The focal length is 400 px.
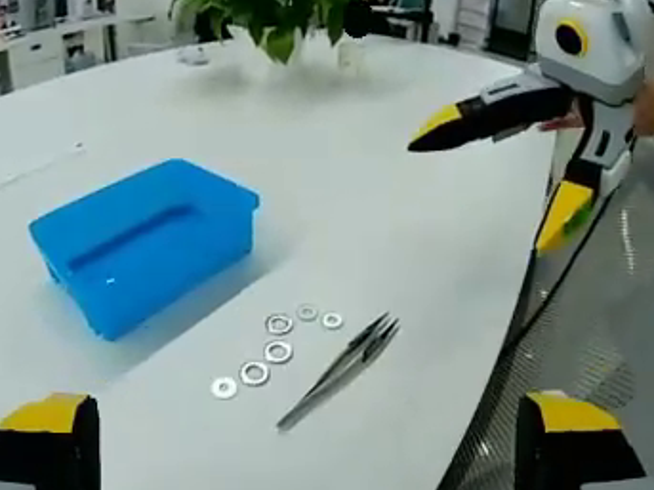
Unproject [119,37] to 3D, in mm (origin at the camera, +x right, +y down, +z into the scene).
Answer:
(-1563, -1565, 2463)

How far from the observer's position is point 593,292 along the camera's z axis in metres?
0.29

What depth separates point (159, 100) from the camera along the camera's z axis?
0.69 metres

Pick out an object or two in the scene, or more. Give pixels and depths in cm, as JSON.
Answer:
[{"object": "washers", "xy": [275, 349], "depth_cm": 26.6}]

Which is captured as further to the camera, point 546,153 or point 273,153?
point 546,153

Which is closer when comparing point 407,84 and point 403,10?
point 407,84

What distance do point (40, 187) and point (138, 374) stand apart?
32.3 cm

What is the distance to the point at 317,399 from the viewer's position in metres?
0.24

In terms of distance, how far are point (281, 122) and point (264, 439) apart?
20.10 inches

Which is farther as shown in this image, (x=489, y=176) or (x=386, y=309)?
(x=489, y=176)

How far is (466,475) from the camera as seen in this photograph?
20.8cm

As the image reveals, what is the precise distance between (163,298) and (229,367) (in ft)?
0.25

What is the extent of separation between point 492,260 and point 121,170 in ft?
1.44

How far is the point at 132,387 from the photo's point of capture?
0.22m

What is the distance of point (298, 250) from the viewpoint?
359 mm

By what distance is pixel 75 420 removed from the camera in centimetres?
7.9

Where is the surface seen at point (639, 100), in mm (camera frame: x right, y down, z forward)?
(227, -99, 210)

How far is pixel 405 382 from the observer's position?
0.831ft
